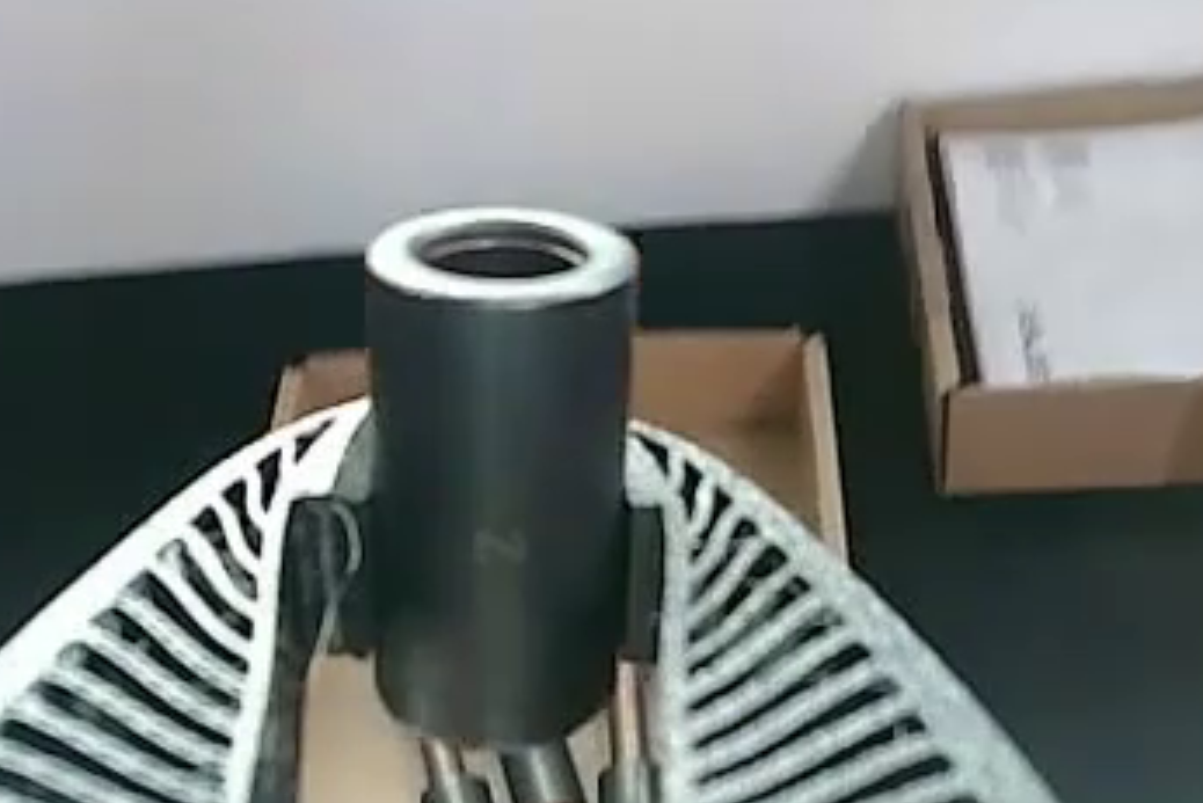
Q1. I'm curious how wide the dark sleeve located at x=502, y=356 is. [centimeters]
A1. Around 1.9 centimeters.

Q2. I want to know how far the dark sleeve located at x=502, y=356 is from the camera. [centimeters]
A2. Around 11.1 centimeters.

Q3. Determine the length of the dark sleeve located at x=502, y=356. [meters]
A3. Around 0.041 meters.

